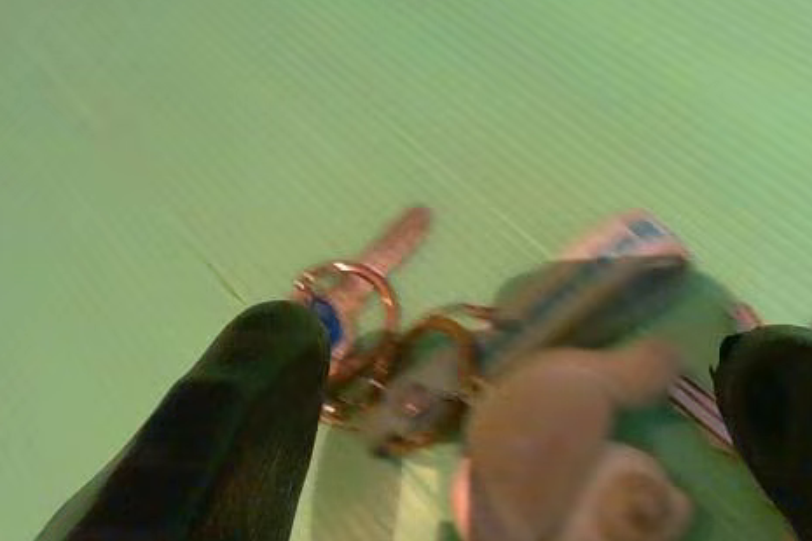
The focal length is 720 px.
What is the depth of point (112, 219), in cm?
18.9
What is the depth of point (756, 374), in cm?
9.3
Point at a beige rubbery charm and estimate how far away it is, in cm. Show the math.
Location: (542, 482)
Edge pixels: (452, 503), (672, 484)
Apparent size = √((672 - 452)² + (503 - 484)²) = 221 px
Actual size ≈ 3.6 cm
Distance = focal length × actual size / apparent size = 720 × 3.6 / 221 = 11.7 cm
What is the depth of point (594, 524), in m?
0.108
